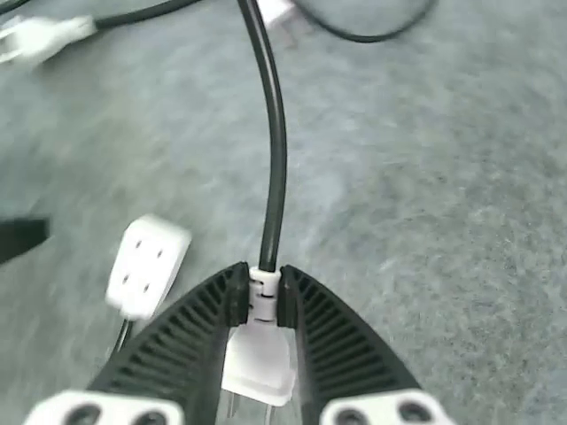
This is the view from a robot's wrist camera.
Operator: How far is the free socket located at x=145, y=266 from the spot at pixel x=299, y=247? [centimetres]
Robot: roughly 8.6 cm
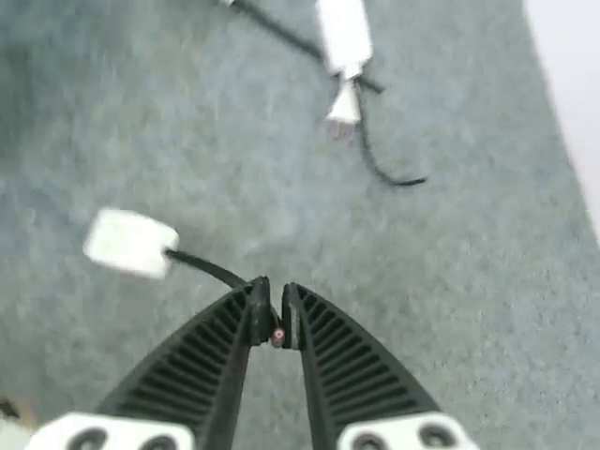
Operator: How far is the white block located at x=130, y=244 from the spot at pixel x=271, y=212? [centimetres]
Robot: roughly 9.8 cm
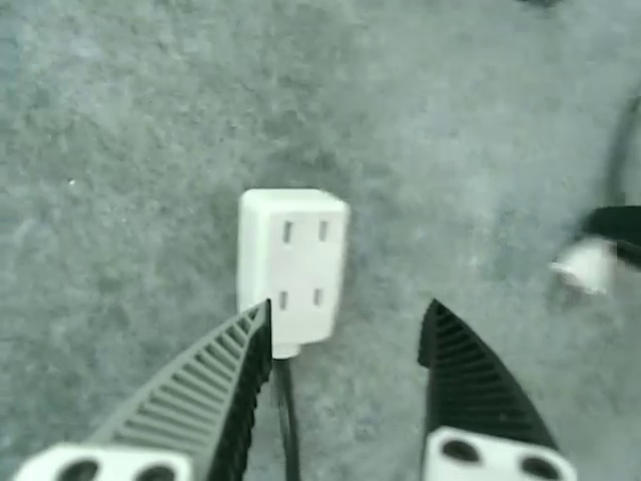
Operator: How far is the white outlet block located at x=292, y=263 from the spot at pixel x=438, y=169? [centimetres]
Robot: roughly 8.4 cm
